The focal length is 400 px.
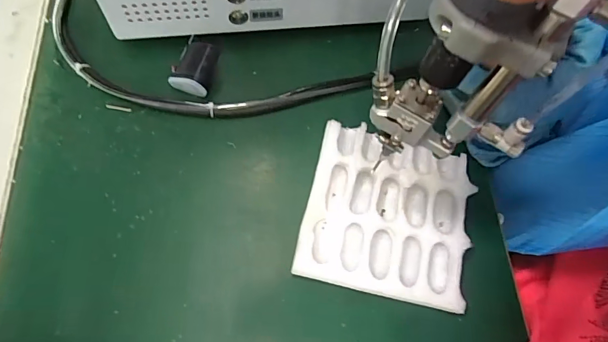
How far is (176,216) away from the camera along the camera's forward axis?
0.317 m

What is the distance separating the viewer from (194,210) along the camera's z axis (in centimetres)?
32.1

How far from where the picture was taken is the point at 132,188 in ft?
1.060

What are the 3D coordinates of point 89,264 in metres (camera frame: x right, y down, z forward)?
(-0.160, 0.070, 0.296)

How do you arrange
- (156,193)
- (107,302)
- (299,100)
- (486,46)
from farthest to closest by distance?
(299,100) → (156,193) → (107,302) → (486,46)

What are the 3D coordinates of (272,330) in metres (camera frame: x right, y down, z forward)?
(-0.023, 0.117, 0.292)

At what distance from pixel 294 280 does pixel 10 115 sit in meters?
0.273

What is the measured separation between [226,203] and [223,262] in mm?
48

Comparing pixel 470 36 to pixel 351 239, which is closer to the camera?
pixel 470 36

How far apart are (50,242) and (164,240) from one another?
0.276ft

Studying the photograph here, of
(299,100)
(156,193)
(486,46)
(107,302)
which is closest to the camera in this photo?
(486,46)

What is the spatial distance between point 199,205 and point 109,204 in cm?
7.0

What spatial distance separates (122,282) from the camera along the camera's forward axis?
0.295 metres

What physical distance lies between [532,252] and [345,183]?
0.497 feet

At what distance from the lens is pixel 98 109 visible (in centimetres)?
34.7

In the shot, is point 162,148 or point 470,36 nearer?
point 470,36

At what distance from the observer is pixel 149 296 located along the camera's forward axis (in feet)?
0.965

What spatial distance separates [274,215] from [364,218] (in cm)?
7.3

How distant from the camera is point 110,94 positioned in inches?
13.76

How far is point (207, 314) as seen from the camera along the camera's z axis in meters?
0.292

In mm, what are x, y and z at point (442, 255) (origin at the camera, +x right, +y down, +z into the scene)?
(110, 67, 314)

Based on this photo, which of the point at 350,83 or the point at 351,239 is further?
the point at 350,83

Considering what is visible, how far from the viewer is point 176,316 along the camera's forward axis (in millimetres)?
290
